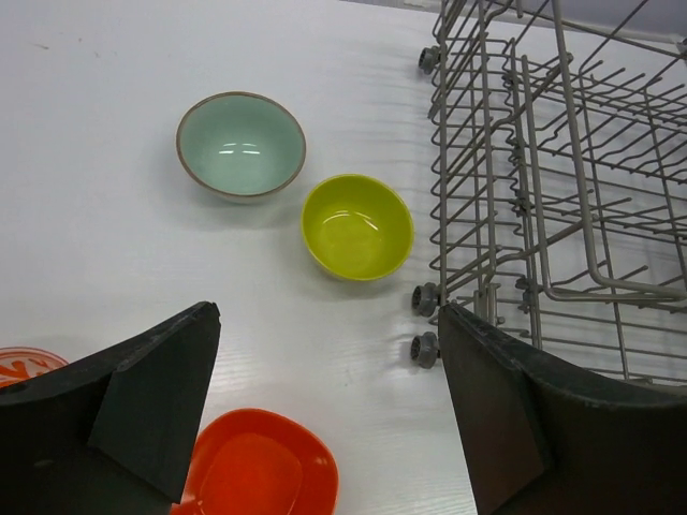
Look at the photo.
Operator: How much more must the gripper move forward for its fingers to be level with the lime-yellow bowl seen at (356, 224) (inches)? Number only.
Robot: 9.4
Operator: How much more must the gripper move forward for its fingers to be level with the pale teal bowl seen at (239, 142) (inches)? Number only.
Robot: 11.5
Operator: The lime-yellow bowl seen at (356, 224) sits on which side of the fingers, left or right?
Robot: right
Operator: Need the left-right offset of the pale teal bowl seen at (239, 142) wrt the fingertips. Answer in inches.
Robot: 4.1 left
